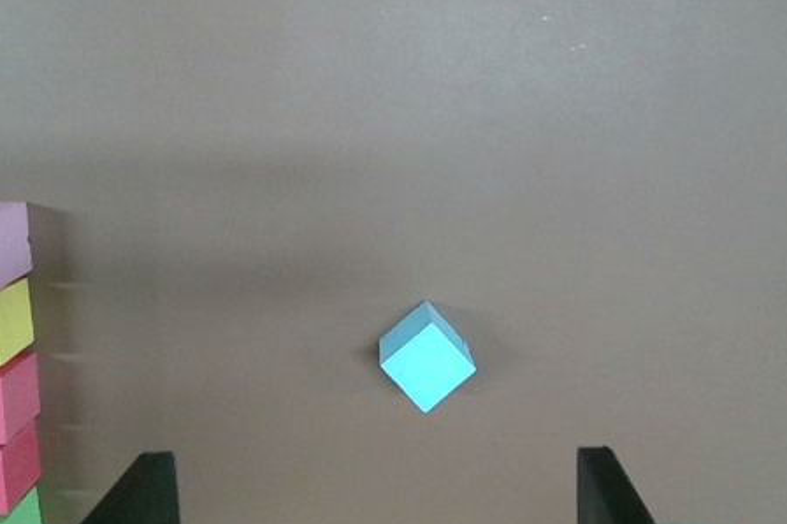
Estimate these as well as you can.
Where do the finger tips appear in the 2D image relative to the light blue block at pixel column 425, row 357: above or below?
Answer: below
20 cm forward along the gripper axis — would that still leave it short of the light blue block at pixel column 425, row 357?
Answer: yep
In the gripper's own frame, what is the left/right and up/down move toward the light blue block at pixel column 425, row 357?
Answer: right 1.7 cm, then down 11.1 cm
